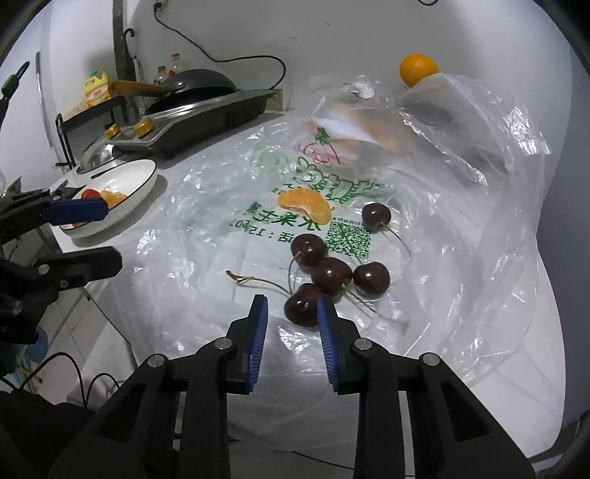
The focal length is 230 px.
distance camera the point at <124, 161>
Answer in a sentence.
In this image, the depth of the point at <124, 161> is roughly 428 mm.
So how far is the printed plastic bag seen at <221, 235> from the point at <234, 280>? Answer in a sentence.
The straight-line distance between the printed plastic bag seen at <221, 235> and the point at <234, 280> is 56 mm.
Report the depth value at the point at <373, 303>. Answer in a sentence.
From the lens, the point at <373, 303> is about 151 mm away.
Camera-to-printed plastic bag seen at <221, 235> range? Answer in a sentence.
The estimated depth of the printed plastic bag seen at <221, 235> from the camera is 209 mm.
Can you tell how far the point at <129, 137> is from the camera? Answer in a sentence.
Measured from the camera, the point at <129, 137> is 340 mm away.
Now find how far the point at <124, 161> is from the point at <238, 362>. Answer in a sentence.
The segment joining the point at <238, 362> and the point at <124, 161> has a length of 588 mm.
